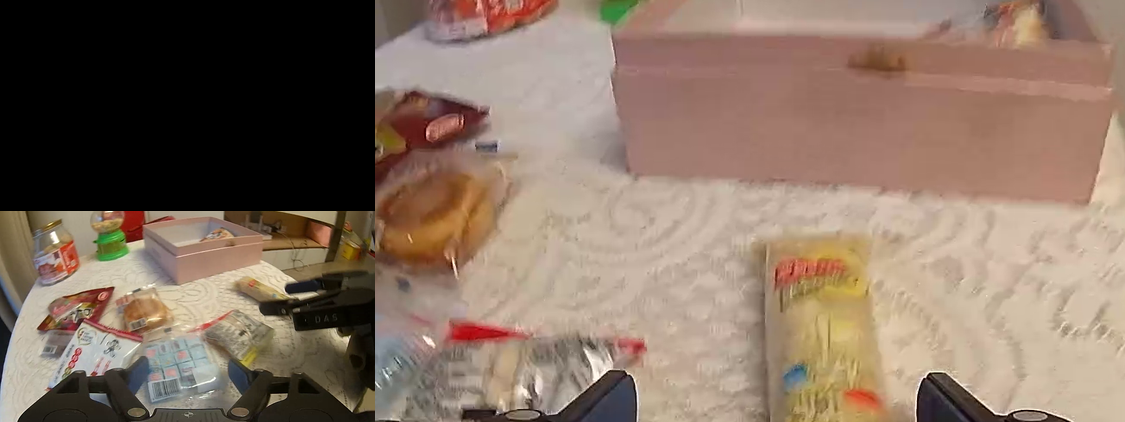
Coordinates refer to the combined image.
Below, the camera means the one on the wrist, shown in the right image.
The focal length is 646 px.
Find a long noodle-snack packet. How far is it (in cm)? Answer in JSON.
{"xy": [830, 384], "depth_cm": 15.8}
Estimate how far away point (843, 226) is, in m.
0.244
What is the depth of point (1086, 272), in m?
0.207
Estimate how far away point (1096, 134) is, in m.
0.224
